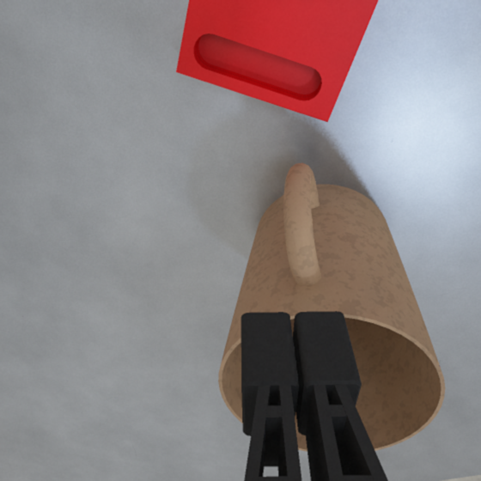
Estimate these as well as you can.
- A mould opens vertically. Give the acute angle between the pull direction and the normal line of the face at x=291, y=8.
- 0 deg
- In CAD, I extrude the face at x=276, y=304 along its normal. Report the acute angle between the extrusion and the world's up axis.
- 89 deg
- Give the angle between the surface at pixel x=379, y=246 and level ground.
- 88 deg
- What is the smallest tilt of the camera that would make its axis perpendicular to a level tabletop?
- 35 deg
